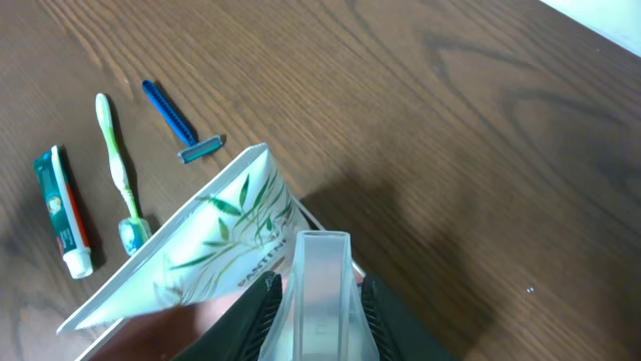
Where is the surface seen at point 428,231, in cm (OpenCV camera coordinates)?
(9.7, 4.6, 28.5)

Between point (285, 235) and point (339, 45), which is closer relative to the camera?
point (285, 235)

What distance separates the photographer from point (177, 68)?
352 millimetres

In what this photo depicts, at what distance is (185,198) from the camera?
31.8cm

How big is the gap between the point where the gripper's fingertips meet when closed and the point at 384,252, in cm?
20.1

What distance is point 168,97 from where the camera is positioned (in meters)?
0.34

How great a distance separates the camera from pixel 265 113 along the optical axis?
0.33m

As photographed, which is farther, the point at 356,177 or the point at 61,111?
the point at 61,111

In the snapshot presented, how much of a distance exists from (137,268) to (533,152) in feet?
1.04

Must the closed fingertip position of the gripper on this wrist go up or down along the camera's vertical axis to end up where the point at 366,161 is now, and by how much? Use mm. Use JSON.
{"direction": "up", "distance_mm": 51}

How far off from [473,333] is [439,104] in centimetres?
20.2

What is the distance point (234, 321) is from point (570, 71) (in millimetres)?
366

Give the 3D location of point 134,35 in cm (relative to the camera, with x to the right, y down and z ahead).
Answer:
(-20.9, -16.4, 36.9)

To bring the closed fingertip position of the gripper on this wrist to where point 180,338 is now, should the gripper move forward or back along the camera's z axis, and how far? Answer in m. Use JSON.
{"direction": "forward", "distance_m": 0.142}

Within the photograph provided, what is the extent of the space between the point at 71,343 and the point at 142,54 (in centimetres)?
30.1

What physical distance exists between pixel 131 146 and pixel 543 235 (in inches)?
15.71

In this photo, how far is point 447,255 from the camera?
0.914 ft

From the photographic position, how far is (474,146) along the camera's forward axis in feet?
0.97

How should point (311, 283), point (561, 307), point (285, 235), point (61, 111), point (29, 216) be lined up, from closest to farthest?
point (311, 283)
point (285, 235)
point (561, 307)
point (29, 216)
point (61, 111)

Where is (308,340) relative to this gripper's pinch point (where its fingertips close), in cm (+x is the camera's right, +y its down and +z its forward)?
(-0.2, 0.5, -1.6)

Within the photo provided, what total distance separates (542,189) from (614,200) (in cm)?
5.7

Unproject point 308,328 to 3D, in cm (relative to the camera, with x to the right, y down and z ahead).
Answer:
(-0.2, 3.7, 8.1)

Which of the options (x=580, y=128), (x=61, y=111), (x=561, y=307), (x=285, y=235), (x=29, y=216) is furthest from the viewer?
(x=61, y=111)

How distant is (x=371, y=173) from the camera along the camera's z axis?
30.2 cm

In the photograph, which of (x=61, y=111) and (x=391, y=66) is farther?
(x=61, y=111)

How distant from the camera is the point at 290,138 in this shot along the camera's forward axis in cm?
31.8

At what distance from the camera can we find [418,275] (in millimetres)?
278
